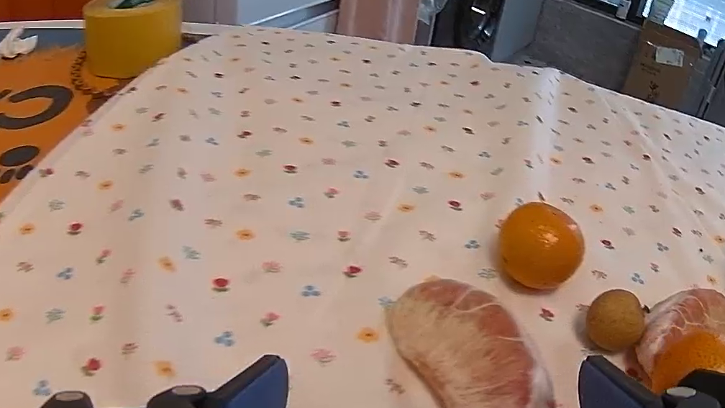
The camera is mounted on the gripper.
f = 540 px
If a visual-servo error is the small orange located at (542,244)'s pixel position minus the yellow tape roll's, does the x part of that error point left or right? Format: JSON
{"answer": "right"}
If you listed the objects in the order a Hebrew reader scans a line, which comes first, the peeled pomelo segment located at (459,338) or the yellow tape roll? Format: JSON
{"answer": "the peeled pomelo segment"}
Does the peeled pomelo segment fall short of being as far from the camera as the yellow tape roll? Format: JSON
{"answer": "yes"}
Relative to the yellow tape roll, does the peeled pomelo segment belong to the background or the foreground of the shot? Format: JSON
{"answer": "the foreground"}
